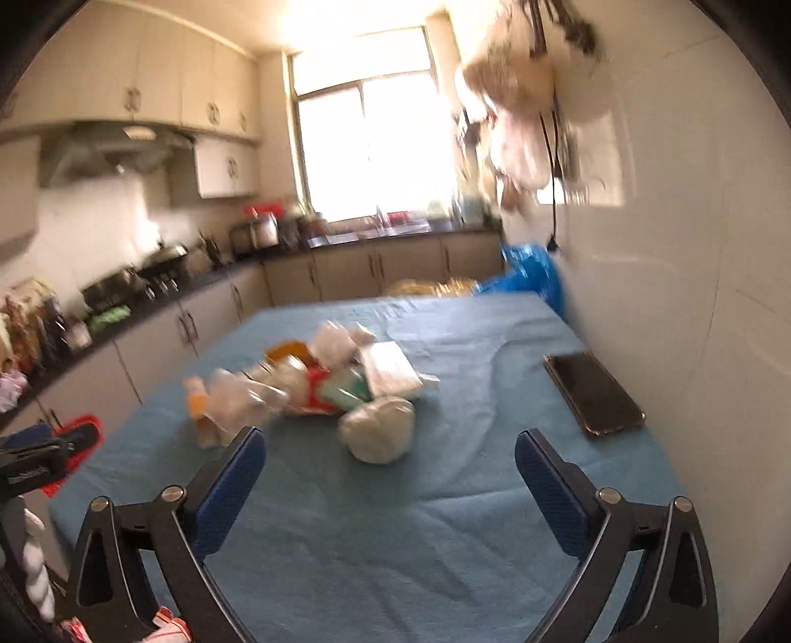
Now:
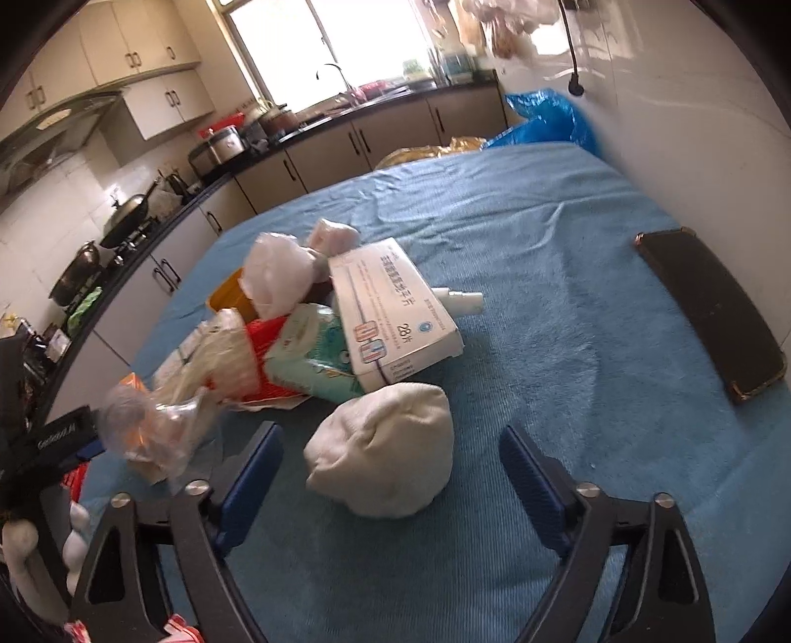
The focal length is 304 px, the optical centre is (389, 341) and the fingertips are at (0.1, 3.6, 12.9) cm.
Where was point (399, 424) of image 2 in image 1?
[393, 409]
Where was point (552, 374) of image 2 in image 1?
[470, 418]
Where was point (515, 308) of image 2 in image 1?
[457, 389]
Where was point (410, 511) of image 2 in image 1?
[387, 459]
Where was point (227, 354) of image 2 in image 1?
[295, 379]
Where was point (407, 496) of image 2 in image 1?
[389, 445]
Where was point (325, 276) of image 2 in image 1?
[354, 355]
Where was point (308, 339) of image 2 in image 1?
[345, 383]
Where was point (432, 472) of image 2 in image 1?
[403, 436]
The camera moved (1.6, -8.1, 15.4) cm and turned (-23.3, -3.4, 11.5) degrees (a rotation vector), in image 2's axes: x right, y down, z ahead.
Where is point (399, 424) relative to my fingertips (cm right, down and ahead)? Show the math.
Match in image 1: (393, 409)
Lens distortion: small
Without the rotation = (393, 409) rotated by (23.3, 3.4, -11.5) degrees = (412, 280)
Disparity in y = 280 - 424 = -144 px
Pixels from centre = 280 - 341 = -61 px
Depth = (focal length * move down - pixels from centre * move ahead) / disparity = (304 * (-8.1) - (-61) * 15.4) / (-144) = (-2462.4 - (-939.4)) / (-144) = -1523 / (-144) = 10.6 cm
Right of the camera = (x - centre x) * depth / focal length = (399 - 389) * 10.6 / 304 = 0.3 cm
Down from the camera = (y - centre y) * depth / focal length = (424 - 341) * 10.6 / 304 = 2.9 cm
Offset = (right, down, depth) - fingertips = (0.3, 2.9, 10.6) - (0.1, 3.6, 12.9) = (0.2, -0.7, -2.3) cm
Would the fingertips close on that exact spot? maybe
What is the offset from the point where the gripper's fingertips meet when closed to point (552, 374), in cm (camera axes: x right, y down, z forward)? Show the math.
Match in image 1: (470, 418)
Lens distortion: noticeable, but triangulation still works here
Without the rotation = (470, 418) rotated by (23.3, 3.4, -11.5) degrees = (490, 274)
Disparity in y = 274 - 374 = -100 px
Pixels from centre = 274 - 341 = -67 px
Depth = (focal length * move down - pixels from centre * move ahead) / disparity = (304 * (-8.1) - (-67) * 15.4) / (-100) = (-2462.4 - (-1031.8)) / (-100) = -1430.6 / (-100) = 14.3 cm
Right of the camera ≈ 8.6 cm
Down from the camera ≈ 1.7 cm
Offset = (right, down, depth) - fingertips = (8.6, 1.7, 14.3) - (0.1, 3.6, 12.9) = (8.5, -1.9, 1.4) cm
Would the fingertips close on that exact spot? no
